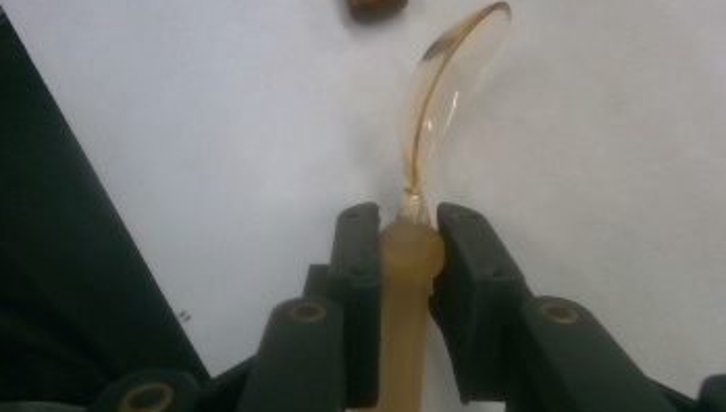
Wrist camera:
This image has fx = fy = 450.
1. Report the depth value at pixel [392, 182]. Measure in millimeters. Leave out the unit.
118
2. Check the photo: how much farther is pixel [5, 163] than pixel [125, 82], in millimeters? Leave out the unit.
68
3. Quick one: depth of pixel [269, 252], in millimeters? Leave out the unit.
117
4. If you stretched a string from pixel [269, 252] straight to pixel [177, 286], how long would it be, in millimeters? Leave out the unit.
25
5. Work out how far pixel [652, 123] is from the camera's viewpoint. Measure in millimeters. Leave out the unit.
116
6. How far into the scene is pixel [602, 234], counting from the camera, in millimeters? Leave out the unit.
113
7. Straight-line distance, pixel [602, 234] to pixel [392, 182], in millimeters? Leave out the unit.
55
